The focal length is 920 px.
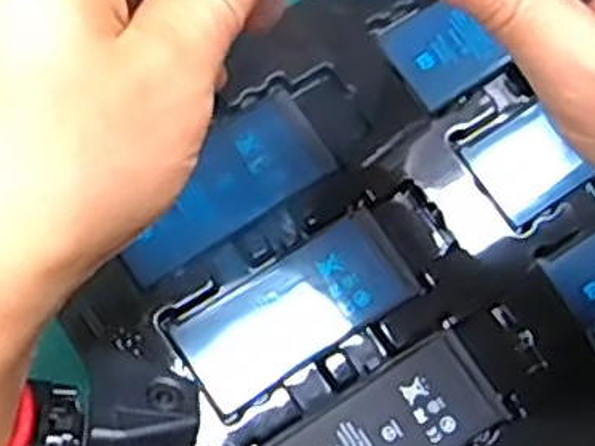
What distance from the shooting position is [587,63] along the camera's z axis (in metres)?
0.251

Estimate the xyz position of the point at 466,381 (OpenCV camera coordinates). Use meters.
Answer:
(0.069, 0.066, 0.381)

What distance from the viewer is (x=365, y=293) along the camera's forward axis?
38.6cm

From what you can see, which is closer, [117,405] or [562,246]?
[117,405]

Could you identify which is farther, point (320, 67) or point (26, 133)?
point (320, 67)

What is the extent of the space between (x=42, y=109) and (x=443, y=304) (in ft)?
0.835

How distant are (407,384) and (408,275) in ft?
0.151

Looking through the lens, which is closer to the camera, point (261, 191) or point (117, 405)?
point (117, 405)

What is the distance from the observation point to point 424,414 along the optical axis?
14.71 inches

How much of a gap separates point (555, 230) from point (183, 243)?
0.515 ft

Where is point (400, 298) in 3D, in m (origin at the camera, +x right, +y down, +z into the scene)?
(0.042, 0.032, 0.388)

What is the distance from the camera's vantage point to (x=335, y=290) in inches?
15.15

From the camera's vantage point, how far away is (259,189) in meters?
0.394

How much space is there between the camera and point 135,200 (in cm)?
18.2

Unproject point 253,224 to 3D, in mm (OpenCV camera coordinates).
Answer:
(-19, 1, 391)

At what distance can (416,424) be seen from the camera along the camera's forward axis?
0.372 meters

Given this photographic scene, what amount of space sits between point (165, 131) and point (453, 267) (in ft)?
0.772

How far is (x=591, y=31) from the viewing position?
253mm

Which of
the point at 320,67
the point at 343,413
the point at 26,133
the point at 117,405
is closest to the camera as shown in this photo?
the point at 26,133

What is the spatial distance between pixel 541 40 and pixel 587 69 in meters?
0.014

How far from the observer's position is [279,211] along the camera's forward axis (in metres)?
0.393

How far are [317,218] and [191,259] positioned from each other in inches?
2.23

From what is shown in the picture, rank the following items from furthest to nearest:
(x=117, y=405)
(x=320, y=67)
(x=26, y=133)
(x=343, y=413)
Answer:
(x=320, y=67) > (x=343, y=413) > (x=117, y=405) > (x=26, y=133)
